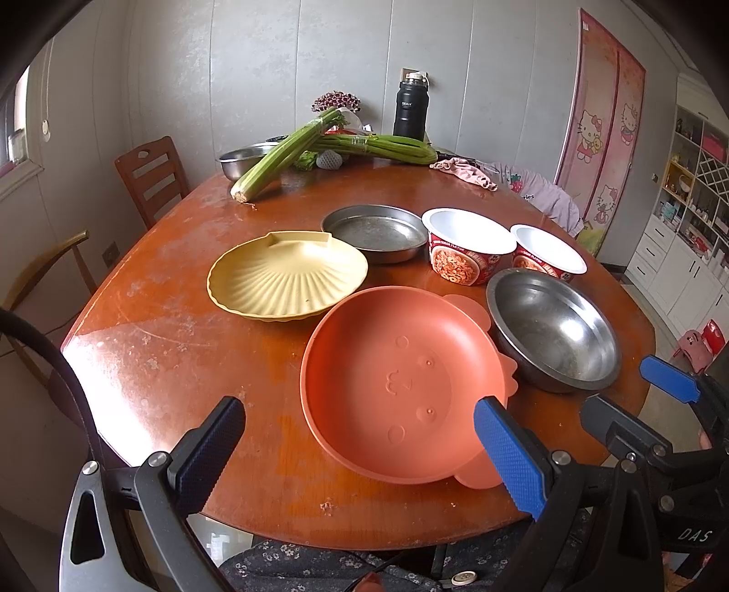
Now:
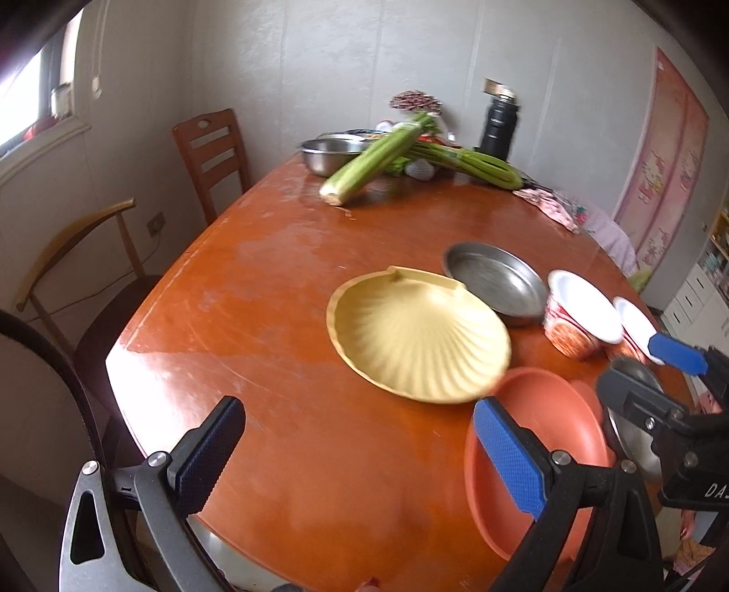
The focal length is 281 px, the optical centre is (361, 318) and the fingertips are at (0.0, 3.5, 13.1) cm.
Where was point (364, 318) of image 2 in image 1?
[242, 276]
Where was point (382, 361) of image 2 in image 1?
[252, 303]
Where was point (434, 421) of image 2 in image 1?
[290, 334]
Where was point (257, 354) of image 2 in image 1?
[162, 316]
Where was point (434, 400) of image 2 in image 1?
[290, 317]
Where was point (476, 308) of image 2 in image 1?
[343, 250]
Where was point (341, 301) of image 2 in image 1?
[219, 264]
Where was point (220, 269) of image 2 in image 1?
[145, 266]
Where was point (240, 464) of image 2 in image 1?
[139, 394]
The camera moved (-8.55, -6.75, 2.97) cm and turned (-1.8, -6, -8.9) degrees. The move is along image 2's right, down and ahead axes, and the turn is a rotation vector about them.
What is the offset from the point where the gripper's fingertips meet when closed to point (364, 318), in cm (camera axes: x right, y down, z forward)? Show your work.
In image 1: (242, 276)
Lens distortion: too large to triangulate
Estimated depth ≈ 24.2 cm
Right of the camera = (x − centre x) × depth / focal length = (364 − 361) × 24.2 / 281 = 0.3 cm
Down from the camera = (y − centre y) × depth / focal length = (318 − 318) × 24.2 / 281 = 0.0 cm
From the fingertips = (right, down, depth) − fingertips = (0.3, 0.0, 24.2) − (0.0, 3.5, 13.1) = (0.3, -3.5, 11.1) cm
Would closing now pinch that exact spot? no
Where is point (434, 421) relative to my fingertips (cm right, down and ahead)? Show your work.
In image 1: (290, 334)
Lens distortion: small
With the camera's turn undone = (290, 334) rotated by (1.8, 6, 8.9) degrees = (320, 316)
Disparity in x = 320 − 434 = -114 px
Pixels from centre = 320 − 361 = -41 px
Depth = (focal length × move right − pixels from centre × move ahead) / disparity = (281 × (-8.55) − (-41) × 2.97) / (-114) = (-2402.55 − (-121.77)) / (-114) = -2280.78 / (-114) = 20.0 cm
Right of the camera ≈ 5.6 cm
Down from the camera ≈ 8.0 cm
From the fingertips = (right, down, depth) − fingertips = (5.6, 8.0, 20.0) − (0.0, 3.5, 13.1) = (5.6, 4.5, 6.9) cm
Would closing now pinch that exact spot? no
